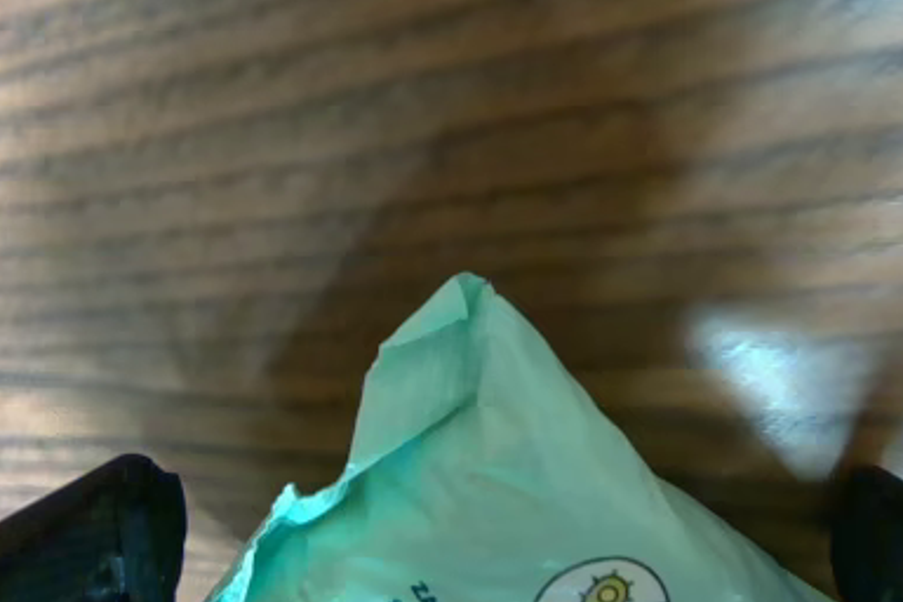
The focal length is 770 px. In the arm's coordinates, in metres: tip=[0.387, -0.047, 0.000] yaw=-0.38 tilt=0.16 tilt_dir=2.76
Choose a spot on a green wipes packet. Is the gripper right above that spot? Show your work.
Green wipes packet: at (499, 534)
Spot straight below the gripper: (491, 499)
Error right in the image ~ 0.004 m
Error up in the image ~ 0.010 m (measured parallel to the ground, though from here the point appears below the landing spot)
Image right, in the arm's axes = (cos(yaw), sin(yaw)) = (cos(-0.38), sin(-0.38)) = (0.929, -0.371)
Image up, in the arm's axes = (-sin(yaw), cos(yaw)) = (0.371, 0.929)
Move = error right * image right + error up * image up = 0.004 * (0.929, -0.371) + 0.010 * (0.371, 0.929) = (0.007, 0.008) m
New position = tip + move = (0.387, -0.047) + (0.007, 0.008) = (0.394, -0.039) m
Distance to move = sqrt(0.007**2 + 0.008**2) = 0.011 m
Lined up (within 0.02 m)? 0.011 < 0.02, so yes
